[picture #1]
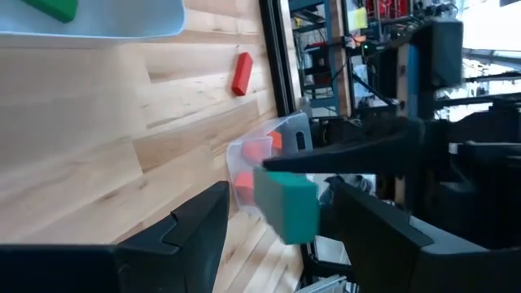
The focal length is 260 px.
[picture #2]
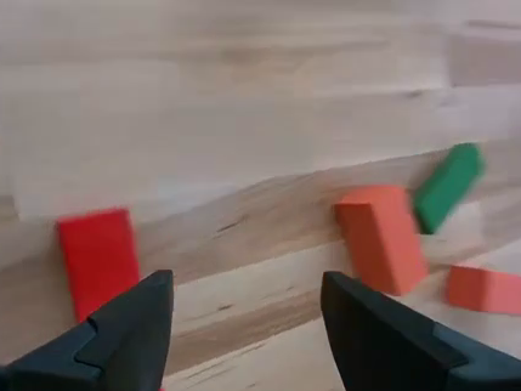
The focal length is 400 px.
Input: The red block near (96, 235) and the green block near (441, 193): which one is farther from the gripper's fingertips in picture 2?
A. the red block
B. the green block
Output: B
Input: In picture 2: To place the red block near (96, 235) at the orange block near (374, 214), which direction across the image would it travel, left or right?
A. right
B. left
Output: A
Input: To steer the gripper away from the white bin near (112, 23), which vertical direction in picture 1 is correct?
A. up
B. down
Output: B
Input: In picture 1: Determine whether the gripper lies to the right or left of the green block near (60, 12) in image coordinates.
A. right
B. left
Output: A
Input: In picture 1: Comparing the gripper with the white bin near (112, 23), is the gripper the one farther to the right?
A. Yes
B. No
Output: A
